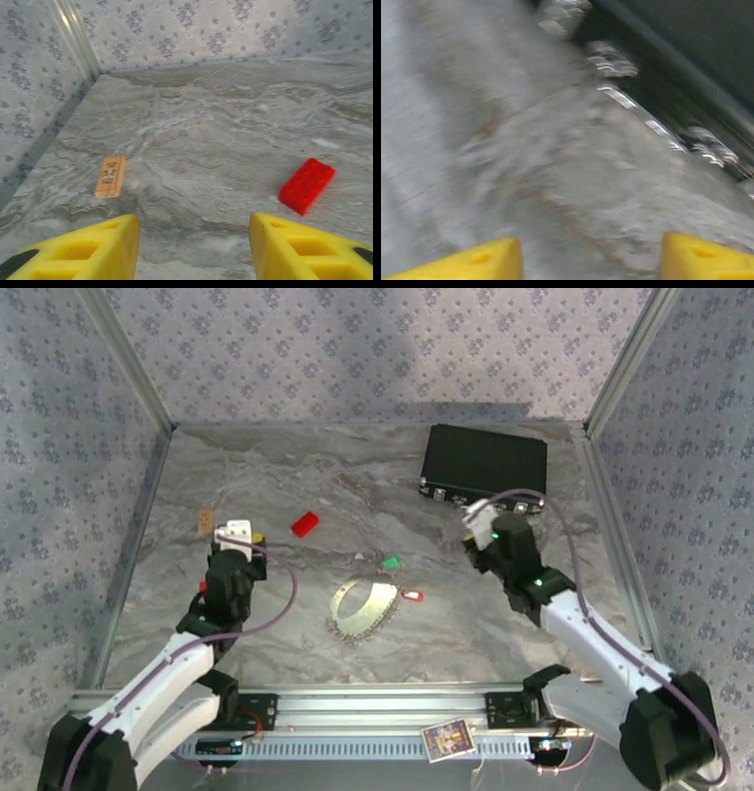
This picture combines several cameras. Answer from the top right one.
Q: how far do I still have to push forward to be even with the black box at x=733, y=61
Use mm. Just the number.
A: 185
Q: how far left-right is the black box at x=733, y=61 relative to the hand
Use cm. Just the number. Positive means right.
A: 10.1
